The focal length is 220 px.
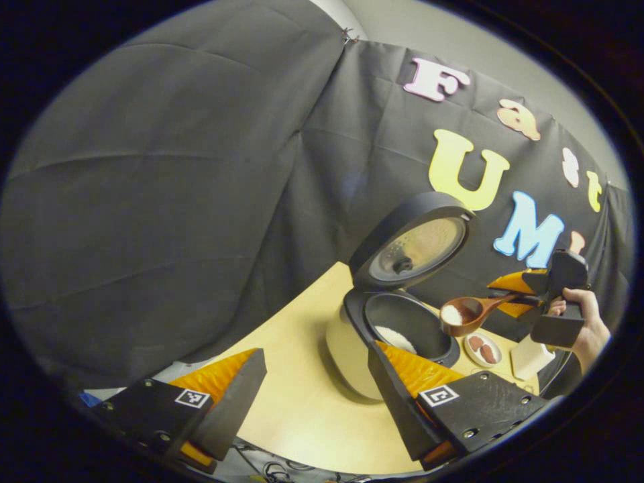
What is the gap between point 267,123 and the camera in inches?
25.85

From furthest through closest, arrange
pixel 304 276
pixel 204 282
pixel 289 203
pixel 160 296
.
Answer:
pixel 304 276 → pixel 289 203 → pixel 204 282 → pixel 160 296

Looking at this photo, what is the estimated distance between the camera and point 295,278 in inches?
40.52

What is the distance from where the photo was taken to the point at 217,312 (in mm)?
789

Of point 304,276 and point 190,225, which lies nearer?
point 190,225

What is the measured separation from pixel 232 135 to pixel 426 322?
821 mm

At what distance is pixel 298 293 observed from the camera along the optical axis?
1050 mm

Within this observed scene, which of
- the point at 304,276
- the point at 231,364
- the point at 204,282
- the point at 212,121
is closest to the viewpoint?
the point at 231,364

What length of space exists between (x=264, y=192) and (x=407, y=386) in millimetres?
818

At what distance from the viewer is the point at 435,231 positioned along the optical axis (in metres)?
0.37

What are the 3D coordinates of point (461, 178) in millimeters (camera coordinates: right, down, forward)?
(557, -292, 694)

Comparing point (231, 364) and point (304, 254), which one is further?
point (304, 254)

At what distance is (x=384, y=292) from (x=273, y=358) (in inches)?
11.06

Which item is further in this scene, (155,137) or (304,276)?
(304,276)

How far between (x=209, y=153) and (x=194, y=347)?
2.897 feet

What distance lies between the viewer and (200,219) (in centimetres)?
61.0

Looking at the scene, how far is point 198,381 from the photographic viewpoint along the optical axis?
7.5 centimetres

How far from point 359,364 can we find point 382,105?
3.330 ft

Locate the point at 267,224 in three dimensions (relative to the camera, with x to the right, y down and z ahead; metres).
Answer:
(-0.227, -0.082, 0.871)

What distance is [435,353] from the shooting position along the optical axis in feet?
1.11

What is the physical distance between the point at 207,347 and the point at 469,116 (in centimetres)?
167.1

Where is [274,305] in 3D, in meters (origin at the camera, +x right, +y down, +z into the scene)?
(-0.257, 0.396, 1.103)

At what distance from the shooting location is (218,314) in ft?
2.61
